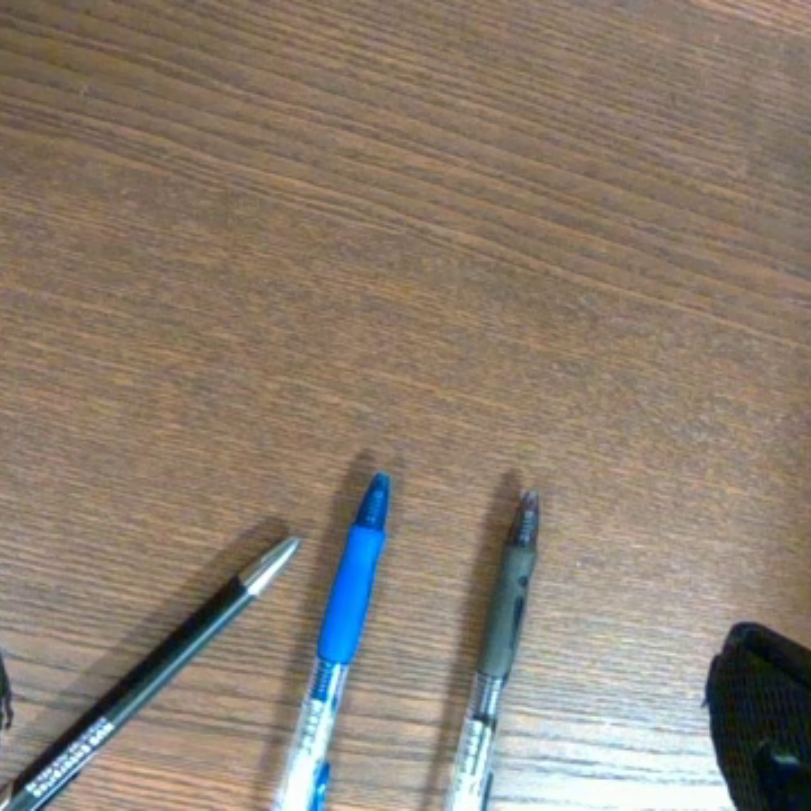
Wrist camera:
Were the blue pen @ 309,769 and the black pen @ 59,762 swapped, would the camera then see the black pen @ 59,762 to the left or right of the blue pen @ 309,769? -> Right
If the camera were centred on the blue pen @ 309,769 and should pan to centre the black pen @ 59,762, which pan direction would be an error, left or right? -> Right
